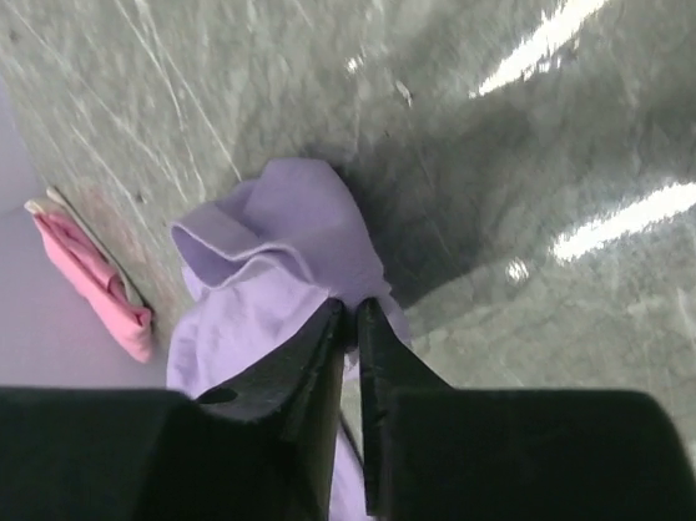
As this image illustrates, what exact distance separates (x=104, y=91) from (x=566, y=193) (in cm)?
37.0

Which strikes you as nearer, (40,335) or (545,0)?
(545,0)

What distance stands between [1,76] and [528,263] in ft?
2.260

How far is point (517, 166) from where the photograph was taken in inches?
6.11

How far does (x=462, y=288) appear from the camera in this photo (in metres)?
0.209

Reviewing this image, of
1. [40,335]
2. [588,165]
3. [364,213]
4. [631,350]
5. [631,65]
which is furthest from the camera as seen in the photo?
[40,335]

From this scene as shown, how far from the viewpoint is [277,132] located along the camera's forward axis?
24.4cm

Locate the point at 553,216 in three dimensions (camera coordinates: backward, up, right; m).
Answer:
(-0.156, 0.014, 0.067)

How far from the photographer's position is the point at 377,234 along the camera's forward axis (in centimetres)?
23.1

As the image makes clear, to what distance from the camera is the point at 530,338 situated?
196mm

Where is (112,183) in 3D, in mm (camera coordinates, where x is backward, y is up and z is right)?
(-515, 80, -244)

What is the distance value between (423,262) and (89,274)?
654mm

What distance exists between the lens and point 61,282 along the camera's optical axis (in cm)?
92.8

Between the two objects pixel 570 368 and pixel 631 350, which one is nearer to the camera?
pixel 631 350

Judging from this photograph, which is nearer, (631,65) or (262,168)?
(631,65)

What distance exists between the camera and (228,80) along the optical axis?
0.249m

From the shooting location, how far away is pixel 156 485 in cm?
3.1

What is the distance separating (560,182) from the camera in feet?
0.484

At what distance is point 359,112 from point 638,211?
0.107 meters

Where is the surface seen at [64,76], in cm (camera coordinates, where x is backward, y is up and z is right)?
(-43.7, 16.3, -25.2)

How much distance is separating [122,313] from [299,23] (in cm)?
64.0

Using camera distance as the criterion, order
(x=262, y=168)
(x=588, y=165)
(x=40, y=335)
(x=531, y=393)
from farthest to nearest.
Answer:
(x=40, y=335) > (x=262, y=168) > (x=588, y=165) > (x=531, y=393)
